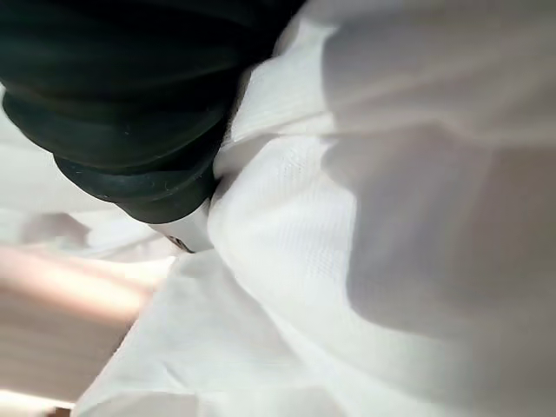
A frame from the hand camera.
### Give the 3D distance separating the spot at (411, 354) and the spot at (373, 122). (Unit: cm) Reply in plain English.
Roughly 6.8 centimetres.

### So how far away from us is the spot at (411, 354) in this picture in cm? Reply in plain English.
Depth: 8.1 centimetres.

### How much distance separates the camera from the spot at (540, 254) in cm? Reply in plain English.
The spot at (540, 254) sits about 7.1 centimetres away.

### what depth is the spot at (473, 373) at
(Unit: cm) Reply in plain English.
The depth is 7.9 centimetres.

